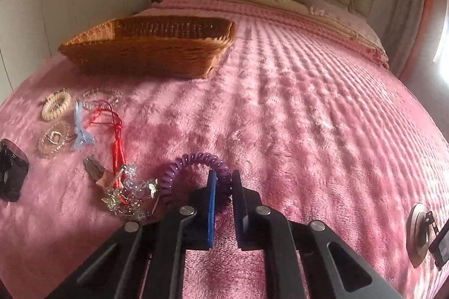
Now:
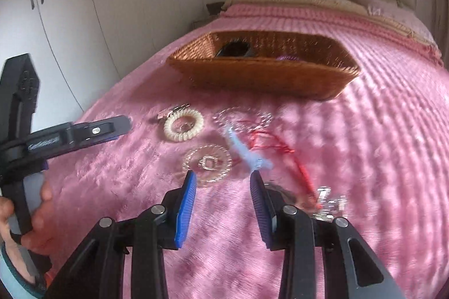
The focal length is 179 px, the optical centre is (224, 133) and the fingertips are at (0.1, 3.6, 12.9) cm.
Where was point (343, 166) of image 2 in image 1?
[176, 147]
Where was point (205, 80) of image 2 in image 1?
[86, 63]
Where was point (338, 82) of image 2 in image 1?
[198, 55]
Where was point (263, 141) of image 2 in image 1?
[103, 118]
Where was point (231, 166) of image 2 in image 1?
[67, 140]
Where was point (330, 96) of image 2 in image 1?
[196, 74]
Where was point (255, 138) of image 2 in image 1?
[98, 115]
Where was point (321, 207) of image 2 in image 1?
[117, 187]
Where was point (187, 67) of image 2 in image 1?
[69, 50]
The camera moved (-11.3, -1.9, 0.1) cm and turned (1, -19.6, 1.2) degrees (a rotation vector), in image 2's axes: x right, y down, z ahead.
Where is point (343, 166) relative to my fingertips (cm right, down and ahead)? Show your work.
Match in image 1: (176, 147)
Lens distortion: too large to triangulate
Estimated depth ≈ 15.2 cm
Right of the camera ≈ 12.3 cm
Down from the camera ≈ 3.4 cm
From the fingertips = (right, down, depth) − fingertips = (12.3, 3.4, 15.2) − (0.1, 3.6, 12.9) = (12.2, -0.2, 2.3) cm
If I closed now, would that point be between the fingertips? no
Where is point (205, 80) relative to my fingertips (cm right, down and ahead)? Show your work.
Match in image 1: (86, 63)
Lens distortion: too large to triangulate
Estimated depth ≈ 26.0 cm
Right of the camera ≈ -2.8 cm
Down from the camera ≈ -8.1 cm
From the fingertips = (right, down, depth) − fingertips = (-2.8, -8.1, 26.0) − (0.1, 3.6, 12.9) = (-2.9, -11.7, 13.1) cm
If I closed now, would that point be between the fingertips? no
